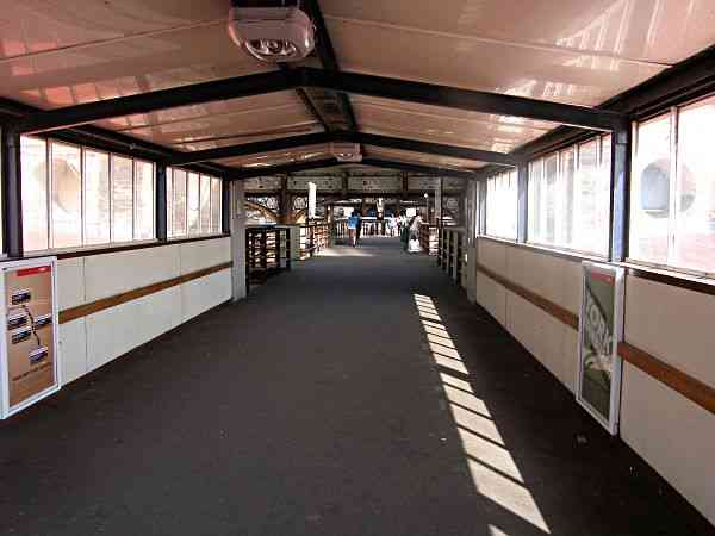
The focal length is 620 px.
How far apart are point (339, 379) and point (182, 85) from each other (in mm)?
3072

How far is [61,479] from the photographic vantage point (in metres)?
3.72

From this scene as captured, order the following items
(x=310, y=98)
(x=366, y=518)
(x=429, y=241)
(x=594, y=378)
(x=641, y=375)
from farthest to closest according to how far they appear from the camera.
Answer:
(x=429, y=241) → (x=310, y=98) → (x=594, y=378) → (x=641, y=375) → (x=366, y=518)

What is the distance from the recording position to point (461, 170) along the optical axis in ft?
41.6

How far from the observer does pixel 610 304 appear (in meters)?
4.51

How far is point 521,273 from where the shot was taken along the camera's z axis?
7.76 m

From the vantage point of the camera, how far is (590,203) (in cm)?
599

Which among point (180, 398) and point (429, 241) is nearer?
point (180, 398)

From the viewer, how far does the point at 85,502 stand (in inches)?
135

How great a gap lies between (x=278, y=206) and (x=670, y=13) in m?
21.9

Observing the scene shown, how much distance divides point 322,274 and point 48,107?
1170cm

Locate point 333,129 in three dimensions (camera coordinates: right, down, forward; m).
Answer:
(-0.34, -1.96, 8.77)

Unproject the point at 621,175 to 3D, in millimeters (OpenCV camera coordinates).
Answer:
(2020, -707, 4762)

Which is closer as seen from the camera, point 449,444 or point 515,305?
point 449,444

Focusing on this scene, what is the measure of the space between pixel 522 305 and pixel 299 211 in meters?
19.7

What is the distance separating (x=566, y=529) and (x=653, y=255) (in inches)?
87.3

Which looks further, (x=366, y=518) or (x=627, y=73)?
(x=627, y=73)

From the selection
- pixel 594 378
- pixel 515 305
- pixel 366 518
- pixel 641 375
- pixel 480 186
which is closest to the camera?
pixel 366 518

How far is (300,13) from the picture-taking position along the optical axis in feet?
10.8

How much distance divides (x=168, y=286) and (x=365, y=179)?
52.2 ft

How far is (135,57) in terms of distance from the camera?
4426 millimetres

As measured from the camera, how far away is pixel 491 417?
495cm

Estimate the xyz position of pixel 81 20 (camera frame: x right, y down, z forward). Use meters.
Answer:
(-1.60, -1.44, 3.61)
